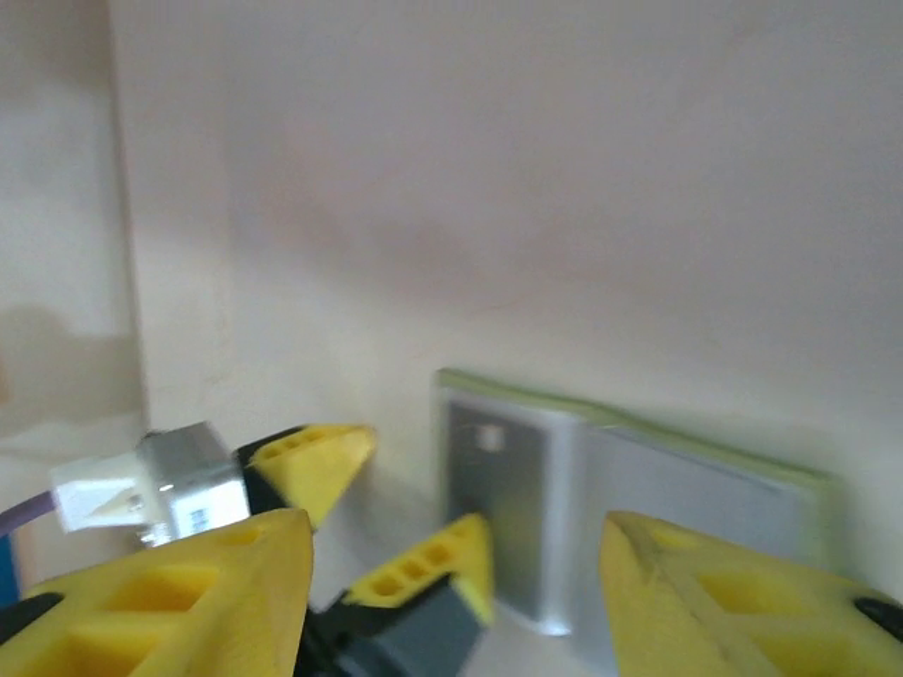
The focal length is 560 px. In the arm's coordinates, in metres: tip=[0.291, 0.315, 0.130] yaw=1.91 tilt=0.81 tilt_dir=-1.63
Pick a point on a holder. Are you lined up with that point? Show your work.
Holder: at (663, 485)
Spot straight below the gripper: (712, 396)
Error right in the image: about -0.012 m
Error up in the image: about -0.034 m
Image right, in the arm's axes = (cos(yaw), sin(yaw)) = (cos(1.91), sin(1.91)) = (-0.333, 0.943)
Image up, in the arm's axes = (-sin(yaw), cos(yaw)) = (-0.943, -0.333)
Move = error right * image right + error up * image up = -0.012 * (-0.333, 0.943) + (-0.034) * (-0.943, -0.333) = (0.036, 0.000) m
Goal = tip + move = (0.291, 0.315) + (0.036, 0.000) = (0.327, 0.315) m
Length of the move = sqrt(0.036^2 + 0.000^2) = 0.036 m
Lined up (within 0.02 m)? 0.036 >= 0.02, so no
